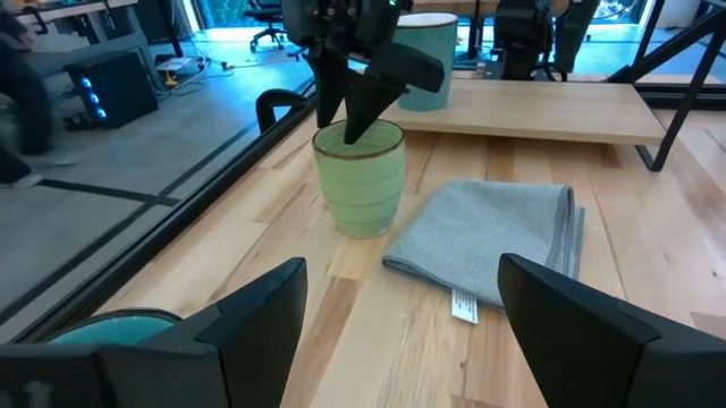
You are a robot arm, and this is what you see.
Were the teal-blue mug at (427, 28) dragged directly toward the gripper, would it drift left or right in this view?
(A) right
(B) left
(B) left
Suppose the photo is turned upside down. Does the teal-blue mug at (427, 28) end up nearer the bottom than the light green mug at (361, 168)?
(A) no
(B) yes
(B) yes
